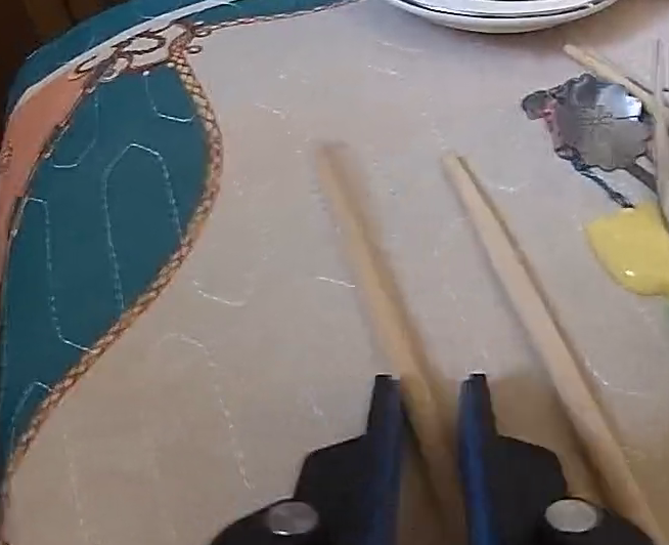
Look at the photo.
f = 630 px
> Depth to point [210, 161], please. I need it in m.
Depth: 0.178 metres.
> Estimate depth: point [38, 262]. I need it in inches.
6.5 inches.
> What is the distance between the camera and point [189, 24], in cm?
Maybe 21.7 centimetres.
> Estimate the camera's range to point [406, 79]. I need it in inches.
It's roughly 7.4 inches from the lens.
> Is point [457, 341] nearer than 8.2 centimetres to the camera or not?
no
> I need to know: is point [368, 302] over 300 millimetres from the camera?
no
